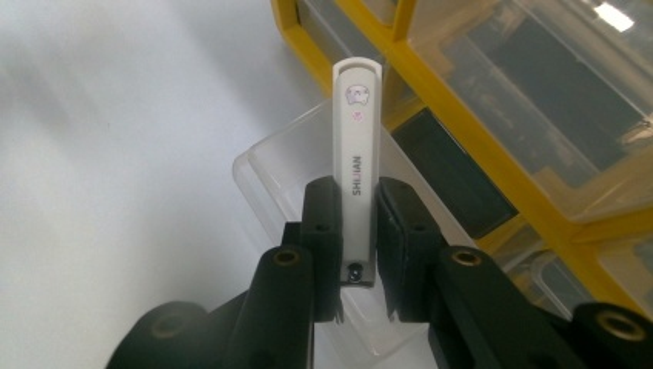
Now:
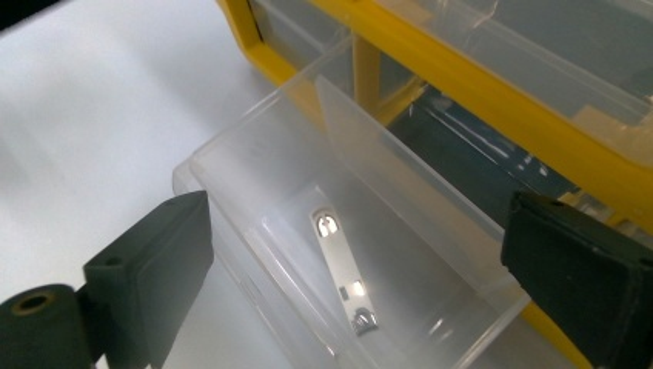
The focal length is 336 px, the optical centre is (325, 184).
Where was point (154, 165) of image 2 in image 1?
[190, 125]
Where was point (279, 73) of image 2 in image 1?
[311, 58]
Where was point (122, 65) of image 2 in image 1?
[161, 20]
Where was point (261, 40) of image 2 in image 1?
[298, 23]
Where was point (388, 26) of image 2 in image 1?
[418, 70]
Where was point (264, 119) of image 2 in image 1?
[306, 123]
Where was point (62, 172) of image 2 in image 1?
[106, 119]
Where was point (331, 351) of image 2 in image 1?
hidden
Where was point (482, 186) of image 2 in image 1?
[469, 188]
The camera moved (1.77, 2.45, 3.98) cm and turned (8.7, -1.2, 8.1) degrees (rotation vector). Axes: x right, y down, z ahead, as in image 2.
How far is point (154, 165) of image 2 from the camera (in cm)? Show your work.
Same point in image 1: (190, 125)
Lens distortion: small
Without the rotation = (190, 125) rotated by (-8.7, 1.2, -8.1) degrees = (196, 195)
Disparity in x = 196 − 154 = 42 px
Pixels from centre = 196 − 325 = -129 px
Depth = (focal length × move right − pixels from centre × move ahead) ÷ disparity = (336 × 1.77 − (-129) × 3.98) ÷ 42 = (594.72 − (-513.42)) ÷ 42 = 1108.14 ÷ 42 = 26.4 cm
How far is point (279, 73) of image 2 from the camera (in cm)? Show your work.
Same point in image 1: (311, 58)
Lens distortion: small
Without the rotation = (311, 58) rotated by (-8.7, 1.2, -8.1) degrees = (305, 116)
Disparity in y = 116 − 73 = 43 px
Pixels from centre = 116 − 184 = -68 px
Depth = (focal length × move down − pixels from centre × move ahead) ÷ disparity = (336 × 2.45 − (-68) × 3.98) ÷ 43 = (823.2 − (-270.64)) ÷ 43 = 1093.84 ÷ 43 = 25.4 cm
